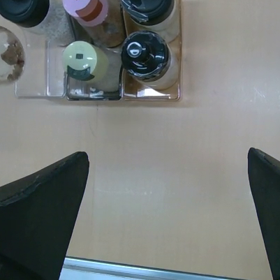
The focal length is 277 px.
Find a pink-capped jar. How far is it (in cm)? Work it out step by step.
Pixel: (85, 2)
Opposite edges: (81, 26), (111, 0)
Size in the image = √((111 − 81)² + (26 − 0)²) = 40 px
True size ≈ 5.1 cm
Depth = focal length × true size ÷ size in the image = 277 × 5.1 ÷ 40 = 35.3 cm
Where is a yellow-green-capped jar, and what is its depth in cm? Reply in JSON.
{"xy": [82, 58], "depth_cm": 33.0}
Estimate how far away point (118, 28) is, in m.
0.387
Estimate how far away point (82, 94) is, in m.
0.382
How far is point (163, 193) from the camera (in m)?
0.432
